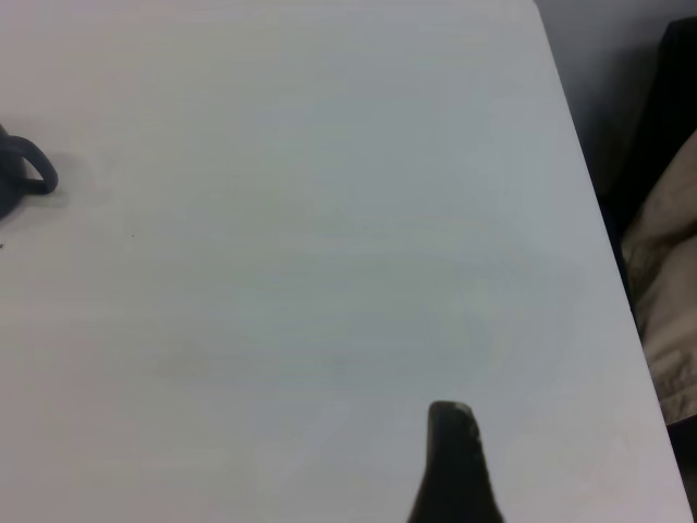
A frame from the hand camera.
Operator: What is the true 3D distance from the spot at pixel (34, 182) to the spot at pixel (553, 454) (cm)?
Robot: 47.0
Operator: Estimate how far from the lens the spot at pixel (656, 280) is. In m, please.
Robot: 0.803
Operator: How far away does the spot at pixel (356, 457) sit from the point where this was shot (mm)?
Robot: 466
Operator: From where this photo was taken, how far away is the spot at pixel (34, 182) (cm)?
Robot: 57.0
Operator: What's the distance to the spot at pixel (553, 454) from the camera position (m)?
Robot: 0.471
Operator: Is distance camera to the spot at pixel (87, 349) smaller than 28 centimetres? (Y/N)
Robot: N
